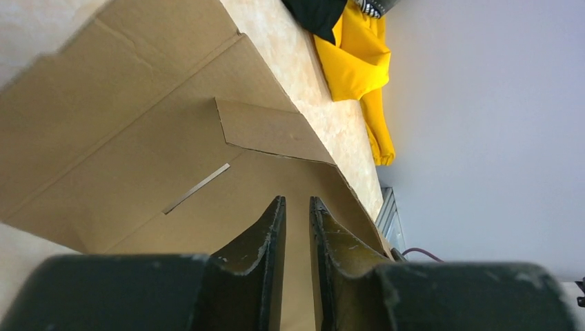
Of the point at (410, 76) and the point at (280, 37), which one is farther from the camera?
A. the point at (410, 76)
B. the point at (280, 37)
A. the point at (410, 76)

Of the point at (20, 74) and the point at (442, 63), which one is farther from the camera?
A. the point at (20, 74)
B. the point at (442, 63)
B. the point at (442, 63)

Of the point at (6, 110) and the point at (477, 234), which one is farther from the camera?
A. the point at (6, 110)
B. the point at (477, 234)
B. the point at (477, 234)

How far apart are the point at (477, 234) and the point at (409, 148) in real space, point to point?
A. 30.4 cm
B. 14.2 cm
A. 30.4 cm

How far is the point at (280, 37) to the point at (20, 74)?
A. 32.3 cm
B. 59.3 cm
A. 32.3 cm

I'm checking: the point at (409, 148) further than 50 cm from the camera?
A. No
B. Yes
B. Yes

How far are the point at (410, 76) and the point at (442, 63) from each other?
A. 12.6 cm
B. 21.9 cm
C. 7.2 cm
C. 7.2 cm

